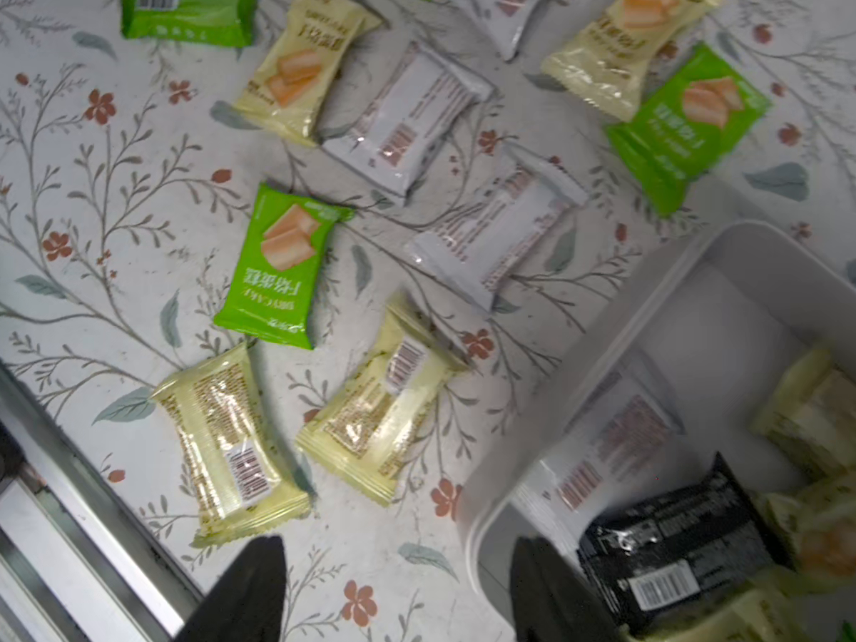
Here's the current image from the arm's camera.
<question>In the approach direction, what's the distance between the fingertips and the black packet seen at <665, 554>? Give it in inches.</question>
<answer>3.2 inches</answer>
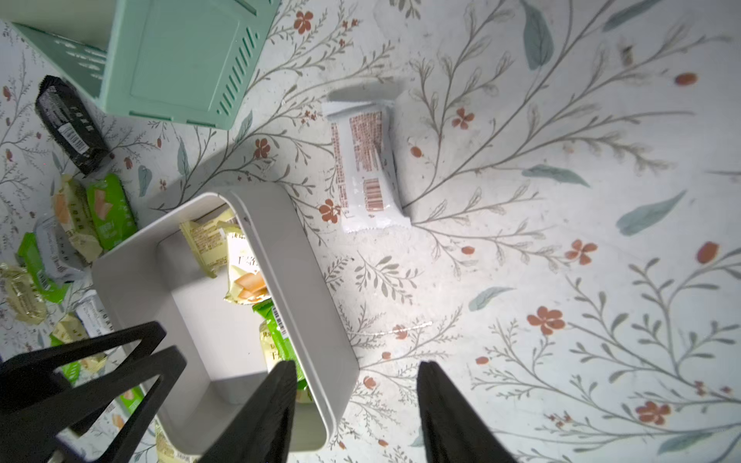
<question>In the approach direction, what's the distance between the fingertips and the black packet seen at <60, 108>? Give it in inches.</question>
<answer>8.7 inches</answer>
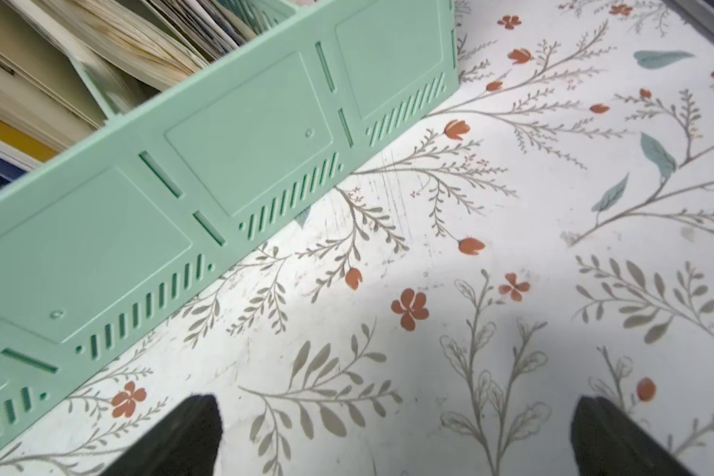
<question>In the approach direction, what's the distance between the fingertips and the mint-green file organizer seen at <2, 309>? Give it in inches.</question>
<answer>1.9 inches</answer>
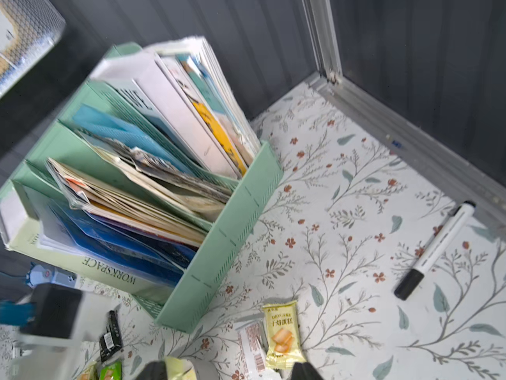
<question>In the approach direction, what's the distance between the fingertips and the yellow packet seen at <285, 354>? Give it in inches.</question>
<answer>7.2 inches</answer>
